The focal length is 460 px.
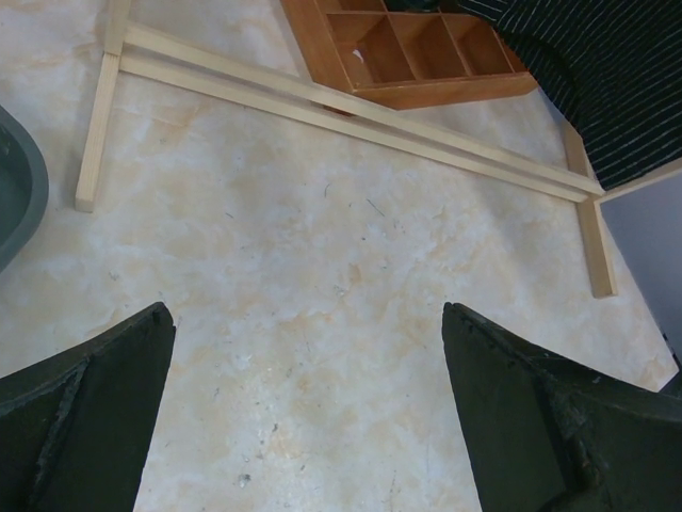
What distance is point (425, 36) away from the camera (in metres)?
0.553

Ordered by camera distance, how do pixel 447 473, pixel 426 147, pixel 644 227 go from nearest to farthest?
pixel 447 473, pixel 426 147, pixel 644 227

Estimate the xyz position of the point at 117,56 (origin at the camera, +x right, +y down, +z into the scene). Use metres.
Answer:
(-0.176, -0.157, 0.347)

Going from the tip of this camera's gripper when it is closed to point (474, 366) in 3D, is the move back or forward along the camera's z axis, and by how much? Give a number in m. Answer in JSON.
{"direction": "back", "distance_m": 0.025}

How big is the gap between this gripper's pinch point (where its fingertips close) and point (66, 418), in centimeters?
8.0

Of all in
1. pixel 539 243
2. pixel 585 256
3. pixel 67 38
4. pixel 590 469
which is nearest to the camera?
pixel 590 469

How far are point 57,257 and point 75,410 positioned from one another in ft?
0.894

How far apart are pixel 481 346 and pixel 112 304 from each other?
28.2 cm

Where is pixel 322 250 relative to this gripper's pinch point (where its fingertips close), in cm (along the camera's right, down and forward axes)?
(-0.7, -2.5, 27.1)

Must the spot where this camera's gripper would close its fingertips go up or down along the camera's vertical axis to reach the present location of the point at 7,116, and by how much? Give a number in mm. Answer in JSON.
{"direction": "up", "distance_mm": 103}

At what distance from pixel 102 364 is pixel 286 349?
11.22 inches

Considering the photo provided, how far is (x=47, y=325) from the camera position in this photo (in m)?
0.294

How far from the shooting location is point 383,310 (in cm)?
43.3

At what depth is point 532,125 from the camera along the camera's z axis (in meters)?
0.648

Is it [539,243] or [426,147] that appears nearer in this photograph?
[426,147]

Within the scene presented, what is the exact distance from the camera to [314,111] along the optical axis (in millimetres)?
437

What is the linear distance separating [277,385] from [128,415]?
0.262 meters

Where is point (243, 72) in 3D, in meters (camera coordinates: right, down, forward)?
(-0.082, -0.154, 0.378)

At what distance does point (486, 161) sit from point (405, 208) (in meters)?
0.131

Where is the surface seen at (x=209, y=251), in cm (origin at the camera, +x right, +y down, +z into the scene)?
(-10.7, -0.4, 36.6)

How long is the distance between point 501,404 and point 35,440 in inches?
3.69

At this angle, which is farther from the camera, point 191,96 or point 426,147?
point 426,147

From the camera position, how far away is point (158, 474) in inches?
11.87

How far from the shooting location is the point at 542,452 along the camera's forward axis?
0.089 m

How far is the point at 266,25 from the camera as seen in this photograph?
46.7 cm

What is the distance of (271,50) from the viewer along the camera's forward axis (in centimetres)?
46.0

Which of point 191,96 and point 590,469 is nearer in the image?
point 590,469
